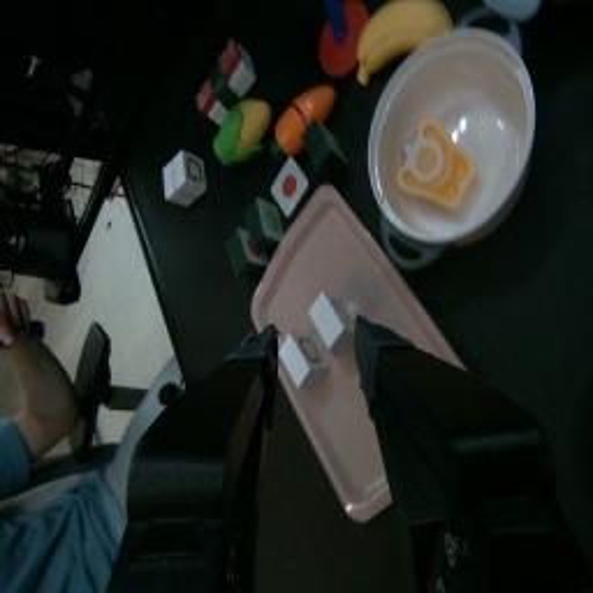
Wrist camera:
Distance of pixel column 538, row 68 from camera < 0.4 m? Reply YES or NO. YES.
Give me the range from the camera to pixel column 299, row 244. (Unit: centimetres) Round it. I'd say 40 cm.
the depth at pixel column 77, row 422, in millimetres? I'd say 632 mm.
